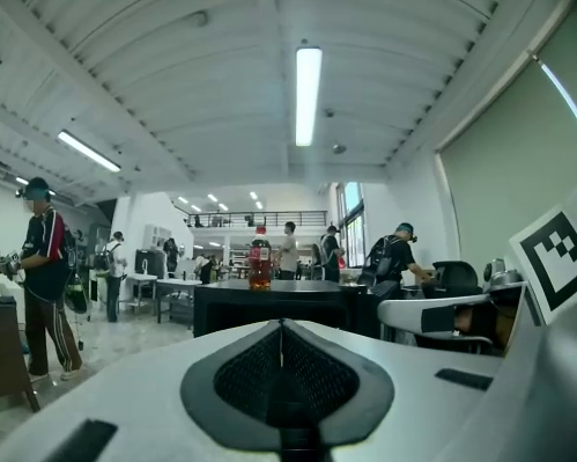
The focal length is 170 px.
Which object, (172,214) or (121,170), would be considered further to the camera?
(172,214)

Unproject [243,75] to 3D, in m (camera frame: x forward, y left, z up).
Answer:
(1.333, 0.406, 1.510)

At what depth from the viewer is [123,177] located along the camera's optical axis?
2.76 m

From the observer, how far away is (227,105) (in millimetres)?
1676

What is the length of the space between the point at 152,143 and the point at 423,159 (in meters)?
3.87

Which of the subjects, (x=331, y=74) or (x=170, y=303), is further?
(x=170, y=303)

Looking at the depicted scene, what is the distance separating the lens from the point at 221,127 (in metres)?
2.02

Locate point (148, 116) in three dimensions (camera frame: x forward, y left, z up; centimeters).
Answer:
(155.5, 170.9, 145.1)

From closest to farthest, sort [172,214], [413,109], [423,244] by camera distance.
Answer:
[413,109]
[423,244]
[172,214]

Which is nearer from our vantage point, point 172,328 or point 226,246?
point 172,328

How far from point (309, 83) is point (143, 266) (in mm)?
4007

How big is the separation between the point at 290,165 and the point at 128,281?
3.95m

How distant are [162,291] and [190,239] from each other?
210.5cm

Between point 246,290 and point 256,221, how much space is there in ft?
13.91

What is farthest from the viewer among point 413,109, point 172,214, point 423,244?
point 172,214

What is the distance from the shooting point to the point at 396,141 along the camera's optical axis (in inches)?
92.35

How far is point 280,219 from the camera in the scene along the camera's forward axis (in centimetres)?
447.8

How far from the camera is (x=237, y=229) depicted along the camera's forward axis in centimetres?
441.7

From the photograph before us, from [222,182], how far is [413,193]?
323.2cm

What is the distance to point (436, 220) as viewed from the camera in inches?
77.30

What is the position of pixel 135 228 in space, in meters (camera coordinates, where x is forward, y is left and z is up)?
(3.054, 3.359, 0.060)

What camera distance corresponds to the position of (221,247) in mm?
4388

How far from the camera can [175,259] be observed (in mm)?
3550
